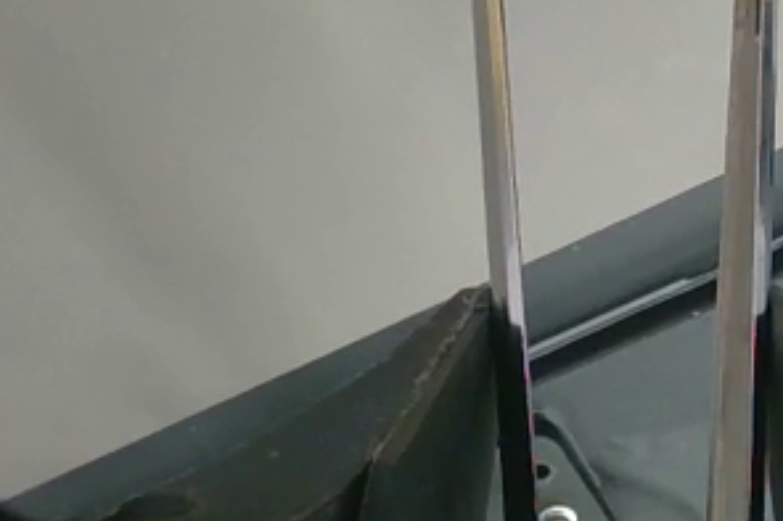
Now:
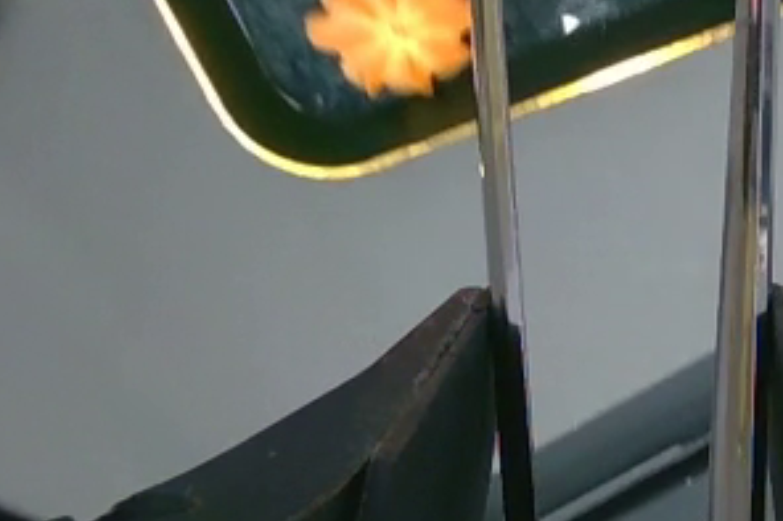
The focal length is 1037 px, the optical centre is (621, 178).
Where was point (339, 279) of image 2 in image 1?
[326, 38]
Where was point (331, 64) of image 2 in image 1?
out of view
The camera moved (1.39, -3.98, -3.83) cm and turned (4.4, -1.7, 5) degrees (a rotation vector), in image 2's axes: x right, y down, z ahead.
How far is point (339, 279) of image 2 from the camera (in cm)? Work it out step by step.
Same point in image 1: (326, 38)
Lens distortion: small
Without the rotation = (326, 38) rotated by (-4.4, 1.7, -5) degrees = (353, 144)
Disparity in y = 144 − 279 = -135 px
Pixels from centre = 144 − 178 = -34 px
Depth = (focal length × move down − pixels from centre × move ahead) ÷ disparity = (1037 × (-3.98) − (-34) × (-3.83)) ÷ (-135) = (-4127.26 − 130.22) ÷ (-135) = -4257.48 ÷ (-135) = 31.5 cm
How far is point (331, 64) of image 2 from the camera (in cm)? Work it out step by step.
Same point in image 1: out of view, so can't triangulate
Depth ≈ 28.5 cm
